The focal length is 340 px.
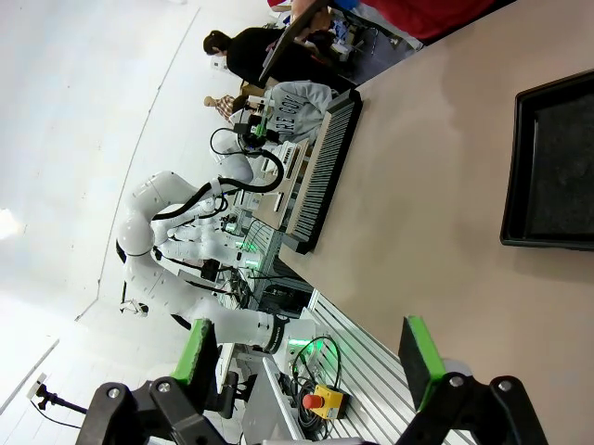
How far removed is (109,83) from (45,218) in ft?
7.708

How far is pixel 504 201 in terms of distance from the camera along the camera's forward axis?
1.145 ft

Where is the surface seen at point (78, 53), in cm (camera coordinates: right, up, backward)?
(-347.9, 280.1, -393.2)

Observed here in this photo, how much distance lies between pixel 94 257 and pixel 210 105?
10.044 ft

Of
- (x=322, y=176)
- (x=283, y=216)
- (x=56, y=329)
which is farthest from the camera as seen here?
(x=56, y=329)

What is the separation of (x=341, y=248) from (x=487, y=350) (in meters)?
0.462

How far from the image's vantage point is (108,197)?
15.102ft

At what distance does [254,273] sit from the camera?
211.9 centimetres

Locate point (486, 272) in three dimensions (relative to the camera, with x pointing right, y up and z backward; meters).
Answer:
(0.223, -0.050, -0.349)

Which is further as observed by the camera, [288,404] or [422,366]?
[288,404]

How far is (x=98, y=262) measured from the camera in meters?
4.727

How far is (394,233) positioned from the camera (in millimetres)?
562

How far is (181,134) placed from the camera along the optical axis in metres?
4.823

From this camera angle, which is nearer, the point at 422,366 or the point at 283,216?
the point at 422,366

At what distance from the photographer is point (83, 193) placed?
14.517ft

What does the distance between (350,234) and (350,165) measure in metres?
0.211

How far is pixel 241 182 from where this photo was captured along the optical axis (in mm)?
1019

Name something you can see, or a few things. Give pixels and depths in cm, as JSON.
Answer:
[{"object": "rack", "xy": [326, 166], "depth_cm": 94.7}, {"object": "tray", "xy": [557, 166], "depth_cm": 27.0}]
